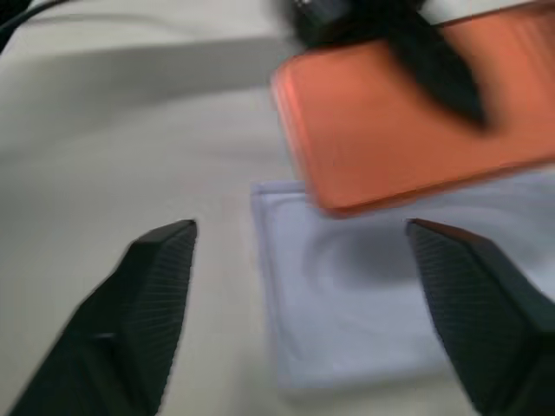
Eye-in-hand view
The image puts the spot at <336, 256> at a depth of 18 centimetres.
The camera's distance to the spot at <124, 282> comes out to 7 centimetres.
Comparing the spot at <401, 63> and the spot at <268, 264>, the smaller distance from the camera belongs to the spot at <401, 63>.
